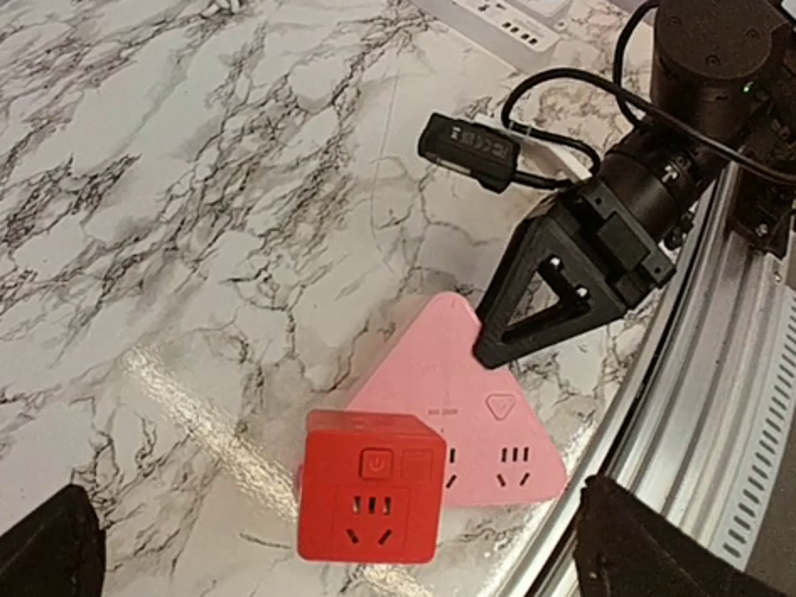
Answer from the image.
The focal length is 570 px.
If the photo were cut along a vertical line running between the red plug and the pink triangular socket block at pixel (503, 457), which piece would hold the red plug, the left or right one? left
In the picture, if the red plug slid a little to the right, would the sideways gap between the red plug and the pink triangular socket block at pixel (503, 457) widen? no
